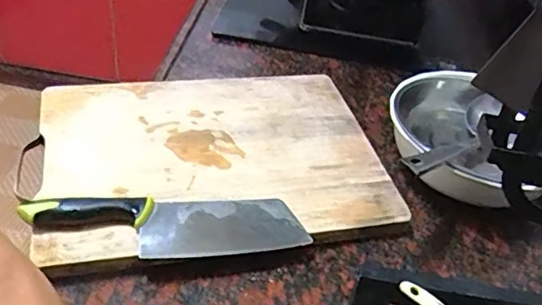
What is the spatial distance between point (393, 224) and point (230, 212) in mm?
179

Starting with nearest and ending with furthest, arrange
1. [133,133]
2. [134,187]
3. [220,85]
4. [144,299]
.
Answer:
[144,299] < [134,187] < [133,133] < [220,85]

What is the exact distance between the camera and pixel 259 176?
2.048ft

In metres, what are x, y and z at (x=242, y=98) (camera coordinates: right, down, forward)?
(-0.039, -0.072, 0.735)

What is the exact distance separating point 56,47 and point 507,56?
1830 millimetres

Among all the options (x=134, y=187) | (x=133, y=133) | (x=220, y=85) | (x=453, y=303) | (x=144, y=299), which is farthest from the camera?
(x=220, y=85)

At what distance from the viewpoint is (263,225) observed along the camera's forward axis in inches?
22.22

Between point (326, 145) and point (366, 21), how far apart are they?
16.02 inches

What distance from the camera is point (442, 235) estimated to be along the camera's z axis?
24.26 inches

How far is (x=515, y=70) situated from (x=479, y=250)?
1.029ft

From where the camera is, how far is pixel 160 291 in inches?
20.78

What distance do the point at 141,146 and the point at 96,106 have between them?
0.093 metres

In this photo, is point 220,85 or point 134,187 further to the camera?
point 220,85

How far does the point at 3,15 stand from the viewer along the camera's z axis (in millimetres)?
1849

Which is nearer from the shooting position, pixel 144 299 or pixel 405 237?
pixel 144 299

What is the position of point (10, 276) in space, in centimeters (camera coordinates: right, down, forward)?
(-13.4, 6.4, 28.3)

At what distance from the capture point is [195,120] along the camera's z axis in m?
0.694

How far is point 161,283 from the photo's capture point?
1.749ft

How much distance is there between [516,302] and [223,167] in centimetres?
33.0

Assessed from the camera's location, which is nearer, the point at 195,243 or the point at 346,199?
the point at 195,243

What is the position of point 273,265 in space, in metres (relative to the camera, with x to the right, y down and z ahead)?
(0.003, 0.116, 0.563)

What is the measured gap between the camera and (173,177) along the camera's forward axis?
1.997 ft

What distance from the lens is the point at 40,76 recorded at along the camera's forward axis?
195.7 cm
